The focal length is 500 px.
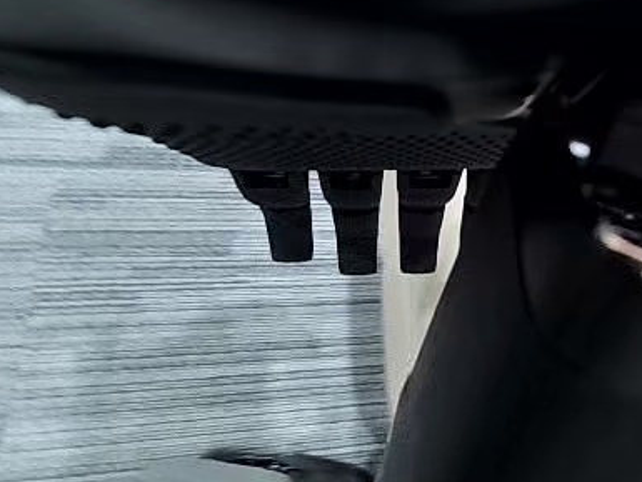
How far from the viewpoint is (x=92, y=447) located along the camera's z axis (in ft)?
1.95

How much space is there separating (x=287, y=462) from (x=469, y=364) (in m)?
0.57

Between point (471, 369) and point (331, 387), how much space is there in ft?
1.85

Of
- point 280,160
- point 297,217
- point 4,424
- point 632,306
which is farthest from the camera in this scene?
point 4,424

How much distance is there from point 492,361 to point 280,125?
0.04 metres

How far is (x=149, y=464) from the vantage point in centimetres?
58.9

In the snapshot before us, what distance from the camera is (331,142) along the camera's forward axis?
0.08m

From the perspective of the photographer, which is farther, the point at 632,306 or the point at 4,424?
the point at 4,424

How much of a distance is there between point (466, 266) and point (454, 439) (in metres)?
0.02

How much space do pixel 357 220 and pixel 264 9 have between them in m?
0.10

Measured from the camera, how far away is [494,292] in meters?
0.06

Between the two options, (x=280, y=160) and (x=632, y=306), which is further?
(x=280, y=160)

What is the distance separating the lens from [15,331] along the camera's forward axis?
24.48 inches

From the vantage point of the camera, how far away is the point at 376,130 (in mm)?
67

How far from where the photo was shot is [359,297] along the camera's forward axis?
0.63 metres

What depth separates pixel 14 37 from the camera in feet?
0.19

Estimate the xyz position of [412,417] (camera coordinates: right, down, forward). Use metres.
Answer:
(0.014, 0.028, 0.079)

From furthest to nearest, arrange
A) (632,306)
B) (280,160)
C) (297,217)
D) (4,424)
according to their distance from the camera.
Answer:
(4,424), (297,217), (280,160), (632,306)

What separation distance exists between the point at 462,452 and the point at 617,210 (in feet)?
0.12

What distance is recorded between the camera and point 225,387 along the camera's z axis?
608 mm

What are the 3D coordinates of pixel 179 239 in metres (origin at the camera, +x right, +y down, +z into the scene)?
(-0.166, -0.003, 0.647)

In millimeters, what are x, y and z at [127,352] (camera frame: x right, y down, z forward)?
(-211, 124, 616)
